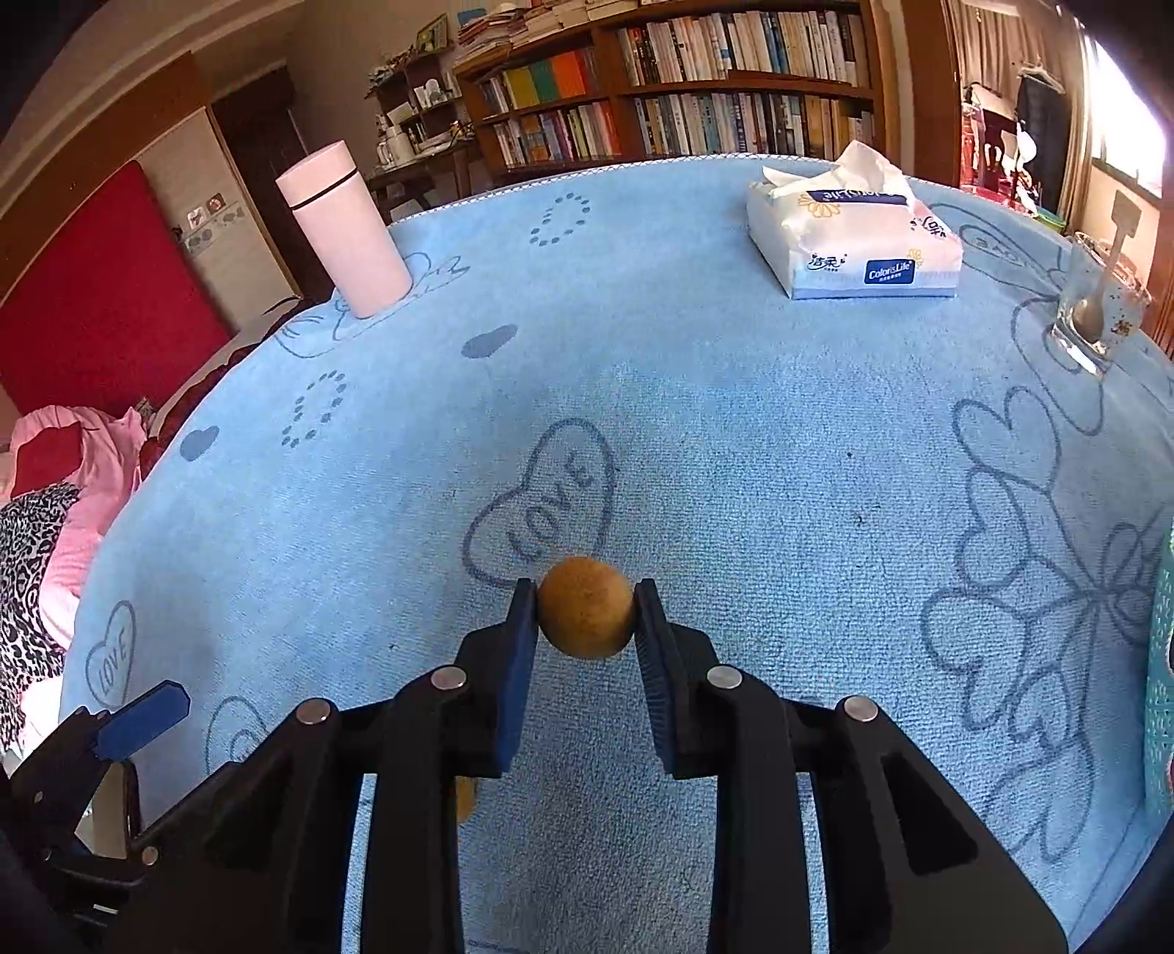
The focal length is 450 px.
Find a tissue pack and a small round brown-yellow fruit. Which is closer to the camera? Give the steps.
Tissue pack: pixel (850, 230), depth ≈ 18.7 cm
Small round brown-yellow fruit: pixel (585, 597), depth ≈ 11.0 cm
Comparison: 11.0 < 18.7
Answer: small round brown-yellow fruit
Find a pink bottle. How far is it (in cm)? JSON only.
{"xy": [328, 197], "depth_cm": 25.7}
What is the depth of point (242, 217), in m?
2.180
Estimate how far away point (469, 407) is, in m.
0.224
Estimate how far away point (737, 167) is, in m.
0.304
